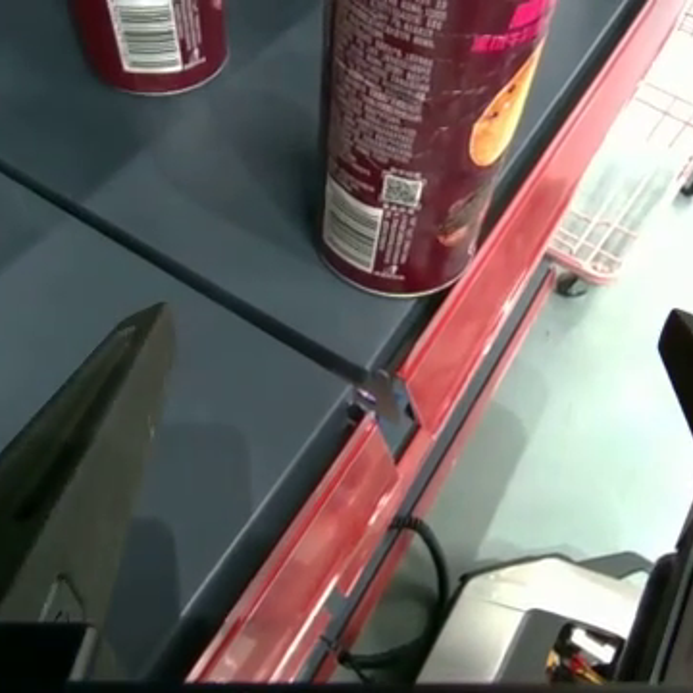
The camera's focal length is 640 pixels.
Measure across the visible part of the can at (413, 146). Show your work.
Real size ≈ 5.8 cm
Endpoints: (329, 143), (508, 150)
Apparent size = √((508 - 329)² + (150 - 143)²) = 179 px
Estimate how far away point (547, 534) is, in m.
1.173
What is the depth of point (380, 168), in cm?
19.8
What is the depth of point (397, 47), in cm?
16.9
